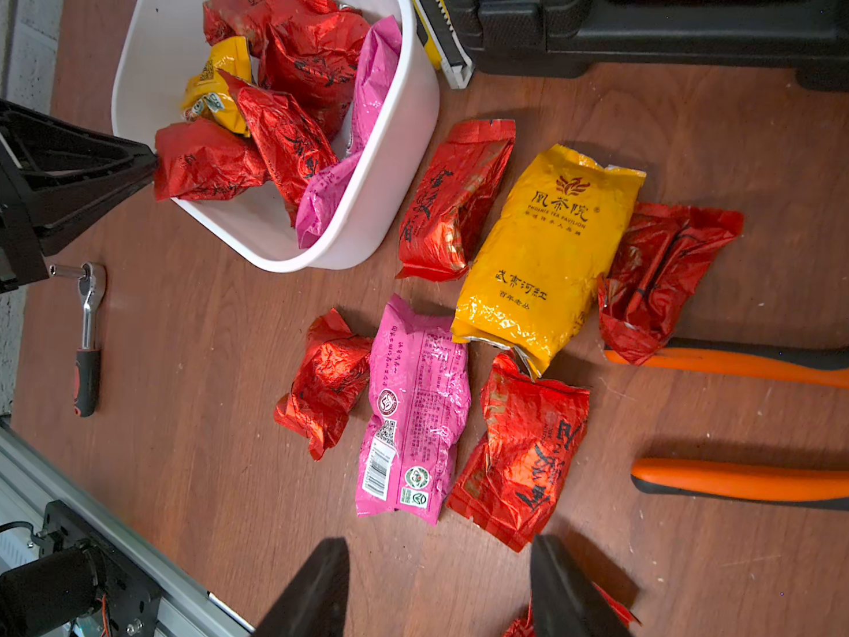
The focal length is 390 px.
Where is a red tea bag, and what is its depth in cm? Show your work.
Pixel: (508, 487)
Opposite edges: (480, 439), (566, 475)
Size in pixels = sqrt((566 - 480)^2 + (475 - 439)^2) = 93 px
Physical size: about 4.6 cm
Distance from the camera = focal length * physical size / size in pixels = 390 * 4.6 / 93 = 19.3 cm
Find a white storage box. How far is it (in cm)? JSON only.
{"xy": [166, 51], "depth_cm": 30.7}
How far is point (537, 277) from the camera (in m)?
0.189
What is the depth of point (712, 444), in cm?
19.0
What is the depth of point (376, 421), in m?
0.237
